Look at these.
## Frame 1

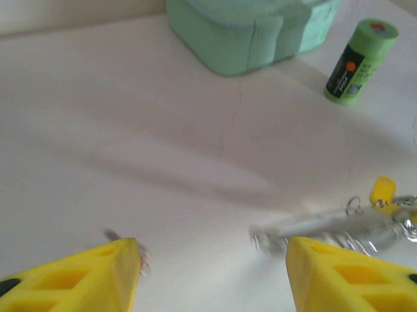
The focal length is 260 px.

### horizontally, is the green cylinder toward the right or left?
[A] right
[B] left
A

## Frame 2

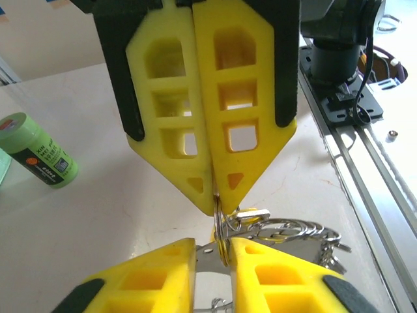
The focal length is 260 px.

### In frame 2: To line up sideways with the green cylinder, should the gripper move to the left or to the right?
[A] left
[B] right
A

